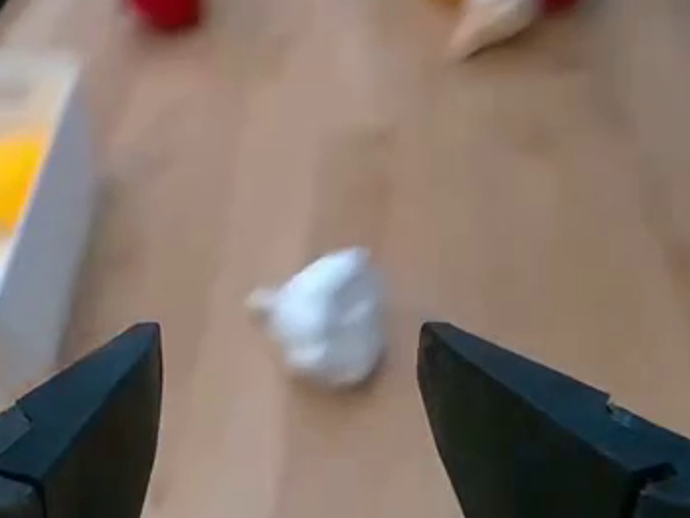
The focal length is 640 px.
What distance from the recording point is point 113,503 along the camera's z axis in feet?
0.25

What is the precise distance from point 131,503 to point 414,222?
30.1 centimetres

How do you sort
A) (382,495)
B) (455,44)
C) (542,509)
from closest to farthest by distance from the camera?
(542,509) → (382,495) → (455,44)

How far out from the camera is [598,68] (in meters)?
0.45

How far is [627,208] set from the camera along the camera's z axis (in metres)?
0.38

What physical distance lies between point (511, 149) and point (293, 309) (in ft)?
0.64

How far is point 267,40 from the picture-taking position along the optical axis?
485 millimetres

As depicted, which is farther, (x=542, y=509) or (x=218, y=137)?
(x=218, y=137)

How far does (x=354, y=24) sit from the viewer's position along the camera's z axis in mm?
493

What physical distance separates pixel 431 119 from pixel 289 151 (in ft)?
0.31

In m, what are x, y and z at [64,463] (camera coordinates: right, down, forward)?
(-0.028, 0.020, 0.060)

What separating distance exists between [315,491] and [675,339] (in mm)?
183

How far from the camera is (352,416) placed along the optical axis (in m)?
0.30

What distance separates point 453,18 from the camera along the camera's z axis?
49.3cm

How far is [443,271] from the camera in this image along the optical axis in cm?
35.2

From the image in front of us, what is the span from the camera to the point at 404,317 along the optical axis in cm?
33.5

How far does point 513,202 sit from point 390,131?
91mm

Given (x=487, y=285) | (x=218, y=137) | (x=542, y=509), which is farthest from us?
(x=218, y=137)

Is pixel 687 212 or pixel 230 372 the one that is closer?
pixel 230 372

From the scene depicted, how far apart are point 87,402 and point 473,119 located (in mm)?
384

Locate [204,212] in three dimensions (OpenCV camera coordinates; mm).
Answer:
(-85, -28, 380)

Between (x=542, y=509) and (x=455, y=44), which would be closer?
(x=542, y=509)

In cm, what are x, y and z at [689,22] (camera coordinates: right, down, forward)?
(23.1, -16.2, 47.9)
